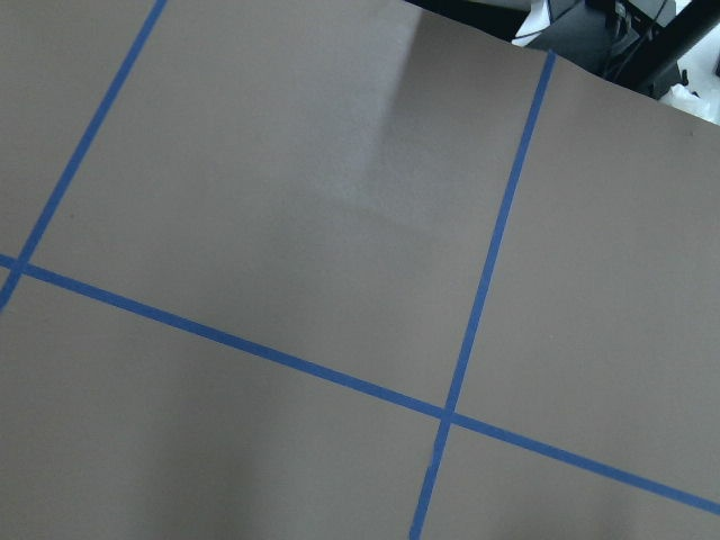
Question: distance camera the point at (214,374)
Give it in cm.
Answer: around 45.4 centimetres

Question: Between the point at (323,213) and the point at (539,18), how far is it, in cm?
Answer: around 43.8 centimetres

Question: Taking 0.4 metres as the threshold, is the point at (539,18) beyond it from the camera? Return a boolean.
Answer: true

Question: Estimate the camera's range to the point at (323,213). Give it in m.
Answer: around 0.501 metres

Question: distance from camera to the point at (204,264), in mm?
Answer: around 474 millimetres

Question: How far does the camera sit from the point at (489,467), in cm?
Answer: around 47.0 centimetres

